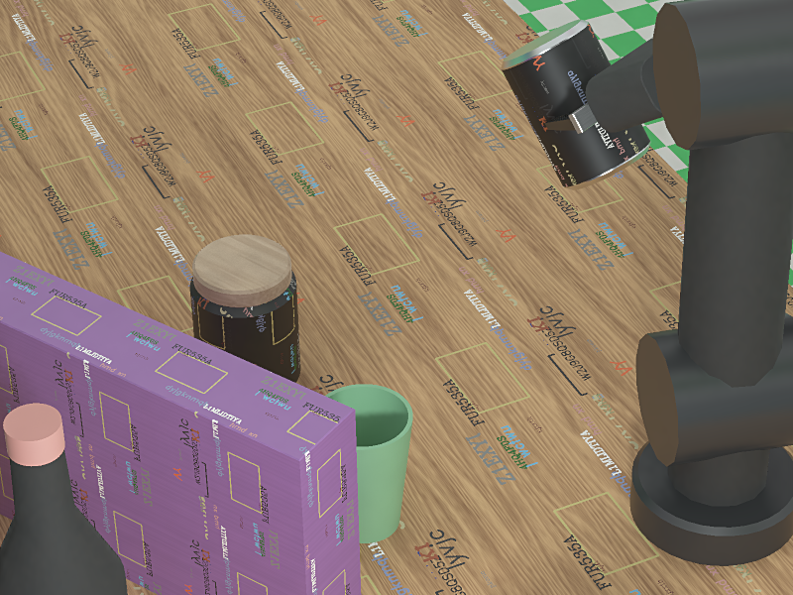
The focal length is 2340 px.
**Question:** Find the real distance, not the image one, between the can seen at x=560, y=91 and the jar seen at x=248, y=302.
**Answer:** 29 centimetres.

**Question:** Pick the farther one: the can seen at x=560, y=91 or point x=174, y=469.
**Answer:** The can seen at x=560, y=91.

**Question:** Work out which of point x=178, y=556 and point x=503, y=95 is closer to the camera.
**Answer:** Point x=178, y=556.

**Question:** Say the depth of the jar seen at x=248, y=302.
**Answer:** 161 centimetres.

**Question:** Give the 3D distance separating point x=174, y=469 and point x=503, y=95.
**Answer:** 66 centimetres.

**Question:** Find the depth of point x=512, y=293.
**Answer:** 177 centimetres.

